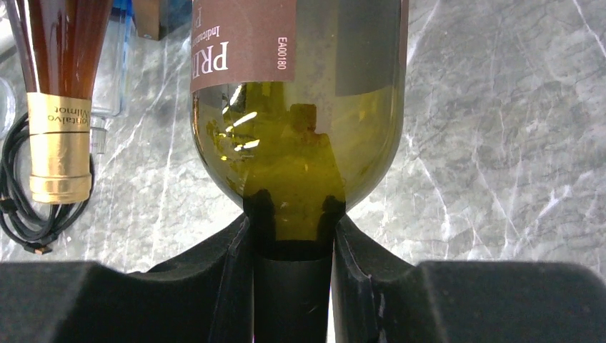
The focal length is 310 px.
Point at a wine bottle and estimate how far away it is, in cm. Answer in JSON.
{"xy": [299, 61], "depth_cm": 7.8}
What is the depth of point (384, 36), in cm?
8.3
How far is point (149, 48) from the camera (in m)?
0.336
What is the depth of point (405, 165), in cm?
24.1
